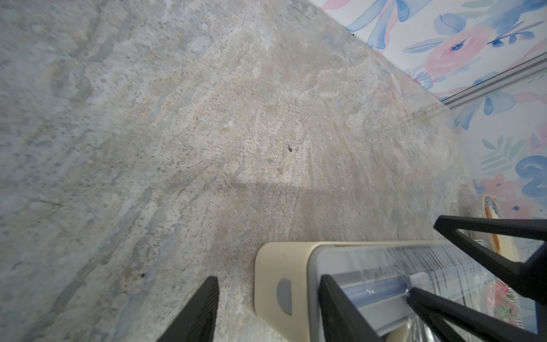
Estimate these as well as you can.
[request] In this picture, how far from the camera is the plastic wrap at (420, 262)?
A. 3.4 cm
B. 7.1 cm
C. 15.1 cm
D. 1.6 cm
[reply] C
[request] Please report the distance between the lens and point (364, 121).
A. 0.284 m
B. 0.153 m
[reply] A
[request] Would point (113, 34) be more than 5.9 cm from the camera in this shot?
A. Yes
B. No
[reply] A
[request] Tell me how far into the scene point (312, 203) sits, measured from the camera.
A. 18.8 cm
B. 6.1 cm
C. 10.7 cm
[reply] A
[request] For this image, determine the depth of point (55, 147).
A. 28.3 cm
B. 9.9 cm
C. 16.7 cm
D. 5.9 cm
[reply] B
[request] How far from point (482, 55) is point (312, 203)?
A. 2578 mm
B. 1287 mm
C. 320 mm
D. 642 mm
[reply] D
